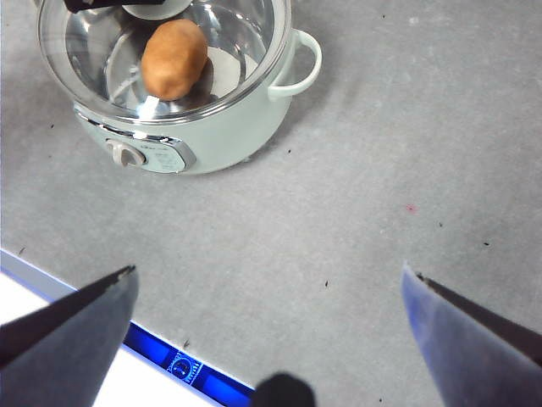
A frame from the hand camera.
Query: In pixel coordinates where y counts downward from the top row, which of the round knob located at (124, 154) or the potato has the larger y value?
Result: The round knob
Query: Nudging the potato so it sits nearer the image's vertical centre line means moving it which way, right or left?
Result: Right
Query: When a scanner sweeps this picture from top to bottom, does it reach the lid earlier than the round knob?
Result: Yes
